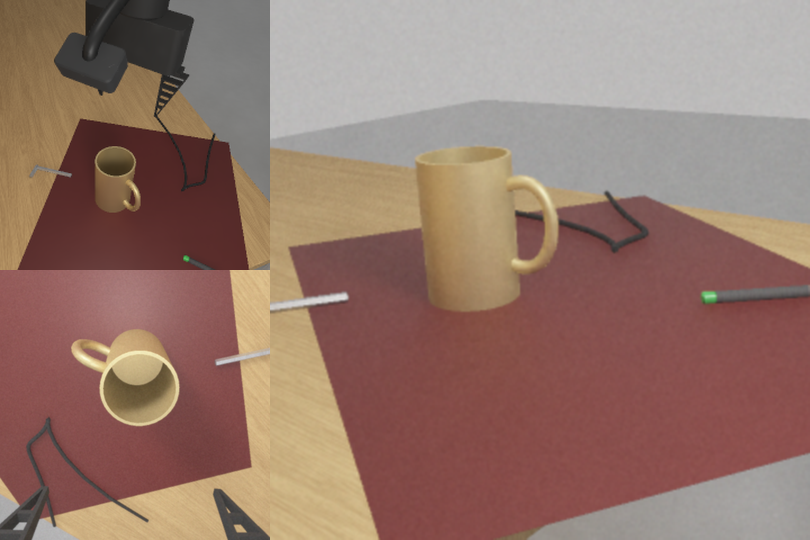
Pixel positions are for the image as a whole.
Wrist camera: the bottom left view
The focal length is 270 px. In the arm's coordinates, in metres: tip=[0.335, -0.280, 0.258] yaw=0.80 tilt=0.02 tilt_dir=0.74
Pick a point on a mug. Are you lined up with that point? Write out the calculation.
Mug: at (133, 376)
Where the gripper would land: (130, 366)
Gap right in the picture: about 0.003 m
Gap up in the picture: about -0.013 m
Picture right, in the arm's axes = (cos(yaw), sin(yaw)) = (cos(0.80), sin(0.80)) = (0.697, 0.717)
Picture up, in the arm's axes = (-sin(yaw), cos(yaw)) = (-0.717, 0.697)
Move = gap right * picture right + gap up * picture up = 0.003 * (0.697, 0.717) + (-0.013) * (-0.717, 0.697) = (0.011, -0.007) m
Target = tip + move = (0.335, -0.280) + (0.011, -0.007) = (0.346, -0.287) m
Distance to move = sqrt(0.011^2 + (-0.007)^2) = 0.013 m
Lined up (within 0.02 m)? 0.013 < 0.02, so yes
